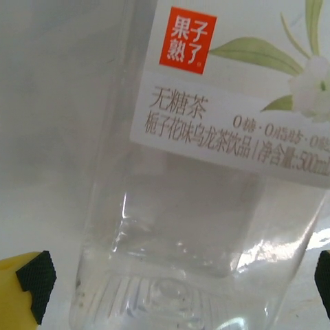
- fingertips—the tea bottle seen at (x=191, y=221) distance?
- Approx. 1.4in.
